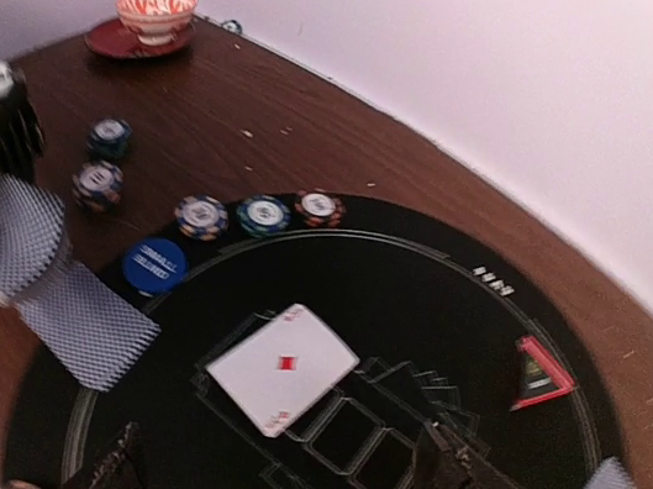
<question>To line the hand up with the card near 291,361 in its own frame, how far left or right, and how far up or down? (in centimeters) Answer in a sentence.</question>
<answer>To center the card near 291,361 on the tool axis, the gripper moves 0.8 centimeters to the right and 10.6 centimeters down.</answer>
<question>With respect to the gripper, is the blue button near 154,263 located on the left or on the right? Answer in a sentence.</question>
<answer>From the hand's current position, the blue button near 154,263 is to the left.</answer>
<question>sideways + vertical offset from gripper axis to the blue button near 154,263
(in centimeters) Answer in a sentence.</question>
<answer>To center the blue button near 154,263 on the tool axis, the gripper moves 9.4 centimeters to the left and 5.9 centimeters down.</answer>
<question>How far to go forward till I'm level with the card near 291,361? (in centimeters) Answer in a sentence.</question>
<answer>The remaining forward travel before the fingers are even with the card near 291,361 is 15.5 centimeters.</answer>
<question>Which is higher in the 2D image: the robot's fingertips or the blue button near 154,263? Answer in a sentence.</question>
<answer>In the 2D image, the blue button near 154,263 appears higher than the robot's fingertips.</answer>
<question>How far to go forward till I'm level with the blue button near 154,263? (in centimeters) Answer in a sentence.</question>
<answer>In the pointing direction, the distance still to close between the jaws and the blue button near 154,263 is 20.6 centimeters.</answer>
